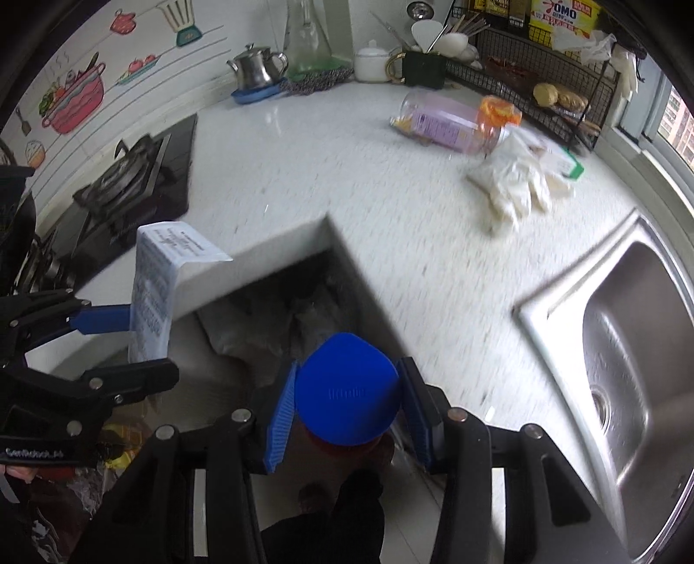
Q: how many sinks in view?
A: just one
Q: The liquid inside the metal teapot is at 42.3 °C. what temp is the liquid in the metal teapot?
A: The liquid in the metal teapot is at 42.3 °C.
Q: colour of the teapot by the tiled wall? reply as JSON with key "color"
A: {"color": "silver"}
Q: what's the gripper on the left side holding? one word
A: Paper
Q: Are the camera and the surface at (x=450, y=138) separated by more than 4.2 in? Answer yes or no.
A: Yes
